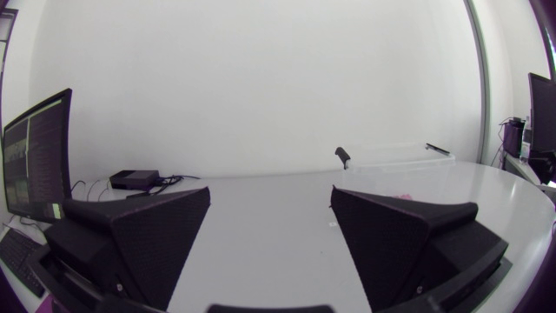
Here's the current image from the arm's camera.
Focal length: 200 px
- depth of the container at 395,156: 0.476 meters.
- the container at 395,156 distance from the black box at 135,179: 0.945 meters.
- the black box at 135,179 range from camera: 0.671 meters.
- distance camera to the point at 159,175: 0.835 meters.
